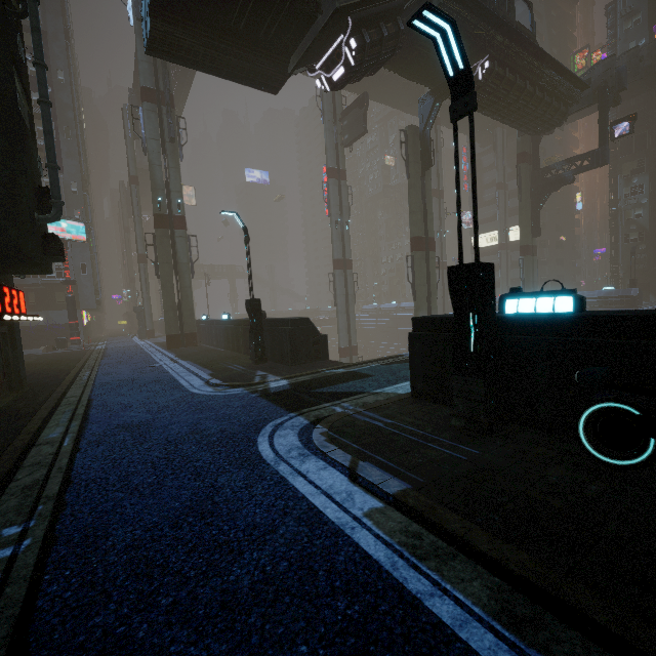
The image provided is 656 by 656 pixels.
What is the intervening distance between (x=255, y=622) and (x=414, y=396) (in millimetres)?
6130

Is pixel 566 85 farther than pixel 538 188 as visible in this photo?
No

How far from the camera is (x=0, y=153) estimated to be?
776 centimetres

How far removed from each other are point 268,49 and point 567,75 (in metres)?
22.7

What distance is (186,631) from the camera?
253cm

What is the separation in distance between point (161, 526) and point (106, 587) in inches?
32.9

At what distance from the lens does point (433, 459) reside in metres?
4.96

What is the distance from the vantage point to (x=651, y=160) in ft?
139

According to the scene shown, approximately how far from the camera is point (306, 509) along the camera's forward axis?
3.95m

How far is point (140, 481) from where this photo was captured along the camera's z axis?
4.93 metres

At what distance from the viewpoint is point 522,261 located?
32.8 m

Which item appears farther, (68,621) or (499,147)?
(499,147)

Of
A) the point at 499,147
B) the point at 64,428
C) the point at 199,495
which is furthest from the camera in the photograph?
the point at 499,147

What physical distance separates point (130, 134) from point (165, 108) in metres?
18.0

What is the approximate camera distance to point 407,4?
1730 cm

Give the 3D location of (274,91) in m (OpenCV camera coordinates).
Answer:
(-2.75, -12.05, 16.73)

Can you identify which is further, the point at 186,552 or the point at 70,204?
the point at 70,204

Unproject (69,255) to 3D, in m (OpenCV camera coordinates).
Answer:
(-29.02, -8.10, 36.78)

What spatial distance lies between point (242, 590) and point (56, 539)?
2.49 metres

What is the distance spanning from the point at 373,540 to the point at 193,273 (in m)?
26.0

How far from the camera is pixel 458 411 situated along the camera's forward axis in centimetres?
613

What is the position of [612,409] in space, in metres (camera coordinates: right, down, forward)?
(3.80, 1.09, 4.39)

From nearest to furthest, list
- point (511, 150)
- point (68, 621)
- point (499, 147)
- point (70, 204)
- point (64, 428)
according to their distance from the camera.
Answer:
point (68, 621), point (64, 428), point (70, 204), point (499, 147), point (511, 150)
